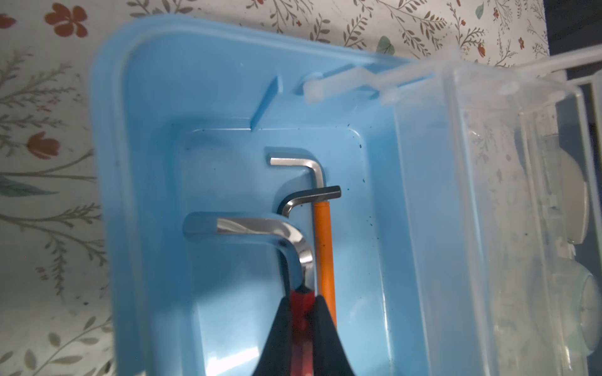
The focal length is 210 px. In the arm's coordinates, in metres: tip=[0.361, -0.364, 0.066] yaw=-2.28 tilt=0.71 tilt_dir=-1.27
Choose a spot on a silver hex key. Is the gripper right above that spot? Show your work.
Silver hex key: pixel (303, 163)
Spot straight below the gripper: (269, 281)
Offset right in the picture ≈ 0.020 m
Offset up in the picture ≈ 0.073 m
Picture right, in the arm's axes = (cos(yaw), sin(yaw)) = (cos(-2.28), sin(-2.28)) = (-0.651, -0.759)
Picture up, in the arm's axes = (-sin(yaw), cos(yaw)) = (0.759, -0.651)
Move = offset right * picture right + offset up * picture up = 0.020 * (-0.651, -0.759) + 0.073 * (0.759, -0.651) = (0.042, -0.063) m
New position = tip + move = (0.361, -0.364) + (0.042, -0.063) = (0.403, -0.427) m
Distance to move = sqrt(0.042^2 + (-0.063)^2) = 0.076 m
Lined up (within 0.02 m)? 0.076 >= 0.02, so no
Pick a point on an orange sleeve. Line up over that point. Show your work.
Orange sleeve: pixel (324, 253)
Spot straight below the gripper: (269, 281)
Offset right in the picture ≈ 0.037 m
Offset up in the picture ≈ 0.015 m
Picture right, in the arm's axes = (cos(yaw), sin(yaw)) = (cos(-2.28), sin(-2.28)) = (-0.651, -0.759)
Picture up, in the arm's axes = (-sin(yaw), cos(yaw)) = (0.759, -0.651)
Move = offset right * picture right + offset up * picture up = 0.037 * (-0.651, -0.759) + 0.015 * (0.759, -0.651) = (-0.013, -0.038) m
New position = tip + move = (0.361, -0.364) + (-0.013, -0.038) = (0.348, -0.402) m
Distance to move = sqrt((-0.013)^2 + (-0.038)^2) = 0.040 m
Already lined up (within 0.02 m)? 0.040 >= 0.02, so no
